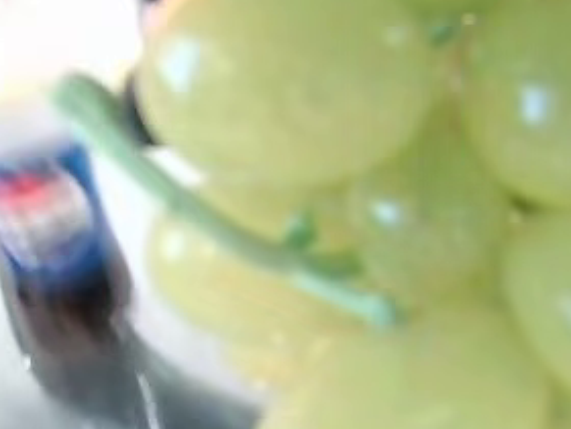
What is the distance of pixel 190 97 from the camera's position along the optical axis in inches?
2.94

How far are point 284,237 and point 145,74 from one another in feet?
0.10

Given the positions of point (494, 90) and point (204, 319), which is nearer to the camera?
point (494, 90)

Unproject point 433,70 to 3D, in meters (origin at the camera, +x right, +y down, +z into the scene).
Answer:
(0.019, -0.019, 0.080)

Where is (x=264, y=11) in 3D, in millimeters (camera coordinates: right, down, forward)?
(-3, -24, 73)

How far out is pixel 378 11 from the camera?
7.6 cm

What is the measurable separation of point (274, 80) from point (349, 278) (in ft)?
0.10

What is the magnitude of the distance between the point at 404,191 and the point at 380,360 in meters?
0.03

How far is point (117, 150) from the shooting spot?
0.09m

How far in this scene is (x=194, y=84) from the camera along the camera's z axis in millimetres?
74

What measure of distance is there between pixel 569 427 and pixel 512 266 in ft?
0.08

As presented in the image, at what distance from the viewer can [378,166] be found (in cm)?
8.5

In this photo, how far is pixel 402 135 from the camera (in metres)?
0.08

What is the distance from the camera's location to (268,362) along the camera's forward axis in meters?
0.11

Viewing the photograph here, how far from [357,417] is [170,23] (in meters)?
0.06

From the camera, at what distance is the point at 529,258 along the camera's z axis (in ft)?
0.28

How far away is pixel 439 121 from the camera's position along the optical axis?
0.09 metres

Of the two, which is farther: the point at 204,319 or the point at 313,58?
the point at 204,319

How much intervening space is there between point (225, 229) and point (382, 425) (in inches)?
1.35

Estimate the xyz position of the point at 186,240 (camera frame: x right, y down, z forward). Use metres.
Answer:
(-0.014, 0.003, 0.095)

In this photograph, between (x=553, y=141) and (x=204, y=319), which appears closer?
(x=553, y=141)
